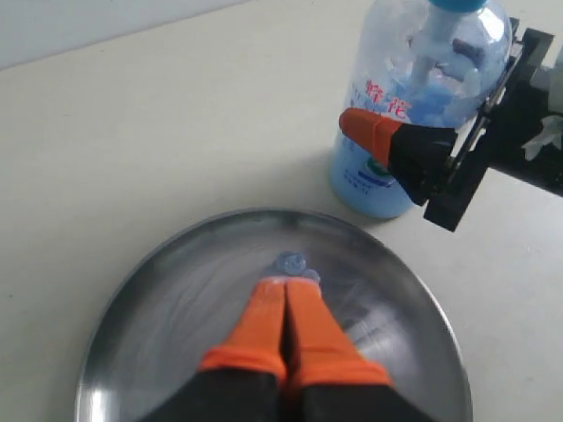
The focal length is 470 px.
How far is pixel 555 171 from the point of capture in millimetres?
220

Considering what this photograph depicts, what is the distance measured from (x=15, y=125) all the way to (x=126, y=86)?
10.2 centimetres

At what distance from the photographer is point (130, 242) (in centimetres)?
37.3

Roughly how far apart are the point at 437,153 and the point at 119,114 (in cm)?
30.6

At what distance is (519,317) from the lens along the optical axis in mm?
370

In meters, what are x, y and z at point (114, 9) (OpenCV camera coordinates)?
(-0.163, -0.196, 0.453)

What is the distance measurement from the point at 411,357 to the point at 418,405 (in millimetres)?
31

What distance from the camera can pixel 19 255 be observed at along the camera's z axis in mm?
360

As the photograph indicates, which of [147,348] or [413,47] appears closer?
[413,47]

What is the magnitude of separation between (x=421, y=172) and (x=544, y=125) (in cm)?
6.0

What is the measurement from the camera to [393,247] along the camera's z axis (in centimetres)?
39.0

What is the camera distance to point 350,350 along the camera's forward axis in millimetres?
86

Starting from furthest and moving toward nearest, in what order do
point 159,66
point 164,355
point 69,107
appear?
1. point 159,66
2. point 69,107
3. point 164,355

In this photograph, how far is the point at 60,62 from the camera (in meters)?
0.458

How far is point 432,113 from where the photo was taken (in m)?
0.254

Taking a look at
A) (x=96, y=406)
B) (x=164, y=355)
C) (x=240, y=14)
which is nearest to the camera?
(x=96, y=406)

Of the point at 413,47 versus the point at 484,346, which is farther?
the point at 484,346

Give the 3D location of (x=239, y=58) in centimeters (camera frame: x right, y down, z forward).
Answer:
(-4.3, -15.9, 48.2)

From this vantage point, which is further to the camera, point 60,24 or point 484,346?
point 60,24

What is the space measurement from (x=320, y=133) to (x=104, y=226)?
20.9cm

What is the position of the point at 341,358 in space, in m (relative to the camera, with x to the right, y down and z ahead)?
(0.010, 0.026, 0.083)

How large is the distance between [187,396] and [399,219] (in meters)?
0.354

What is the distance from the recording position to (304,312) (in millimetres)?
99
